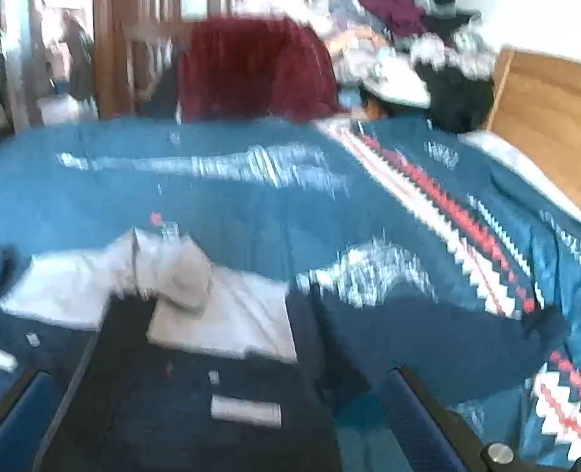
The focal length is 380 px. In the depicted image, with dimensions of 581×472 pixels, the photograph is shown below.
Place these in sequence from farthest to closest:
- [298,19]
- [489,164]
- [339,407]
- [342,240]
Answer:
1. [298,19]
2. [489,164]
3. [342,240]
4. [339,407]

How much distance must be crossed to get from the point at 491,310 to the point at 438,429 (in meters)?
0.503

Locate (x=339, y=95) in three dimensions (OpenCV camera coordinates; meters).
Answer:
(0.228, -0.600, 1.555)

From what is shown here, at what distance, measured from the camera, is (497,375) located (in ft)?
1.293

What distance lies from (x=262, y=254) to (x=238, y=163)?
43.1 centimetres

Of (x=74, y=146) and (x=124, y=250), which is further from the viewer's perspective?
(x=74, y=146)

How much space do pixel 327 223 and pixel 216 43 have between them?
1.108m

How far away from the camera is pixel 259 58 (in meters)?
1.427

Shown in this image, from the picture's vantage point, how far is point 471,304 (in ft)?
1.687

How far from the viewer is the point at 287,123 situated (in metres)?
1.388

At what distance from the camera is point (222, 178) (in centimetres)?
85.4

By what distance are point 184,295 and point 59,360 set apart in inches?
7.37

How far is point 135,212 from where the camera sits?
26.33 inches

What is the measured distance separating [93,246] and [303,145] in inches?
29.47

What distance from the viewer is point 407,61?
1.462m

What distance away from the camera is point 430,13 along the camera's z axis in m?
1.504

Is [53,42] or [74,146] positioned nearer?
[74,146]

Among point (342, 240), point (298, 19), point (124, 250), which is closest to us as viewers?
point (124, 250)

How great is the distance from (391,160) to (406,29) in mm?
875

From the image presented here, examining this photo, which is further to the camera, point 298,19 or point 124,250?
point 298,19

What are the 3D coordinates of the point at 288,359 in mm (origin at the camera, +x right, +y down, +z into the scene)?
(0, 137, 411)

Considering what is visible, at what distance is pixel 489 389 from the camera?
37.5 centimetres

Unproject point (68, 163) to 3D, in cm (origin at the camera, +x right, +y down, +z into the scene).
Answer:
(-56.0, -20.0, 85.1)
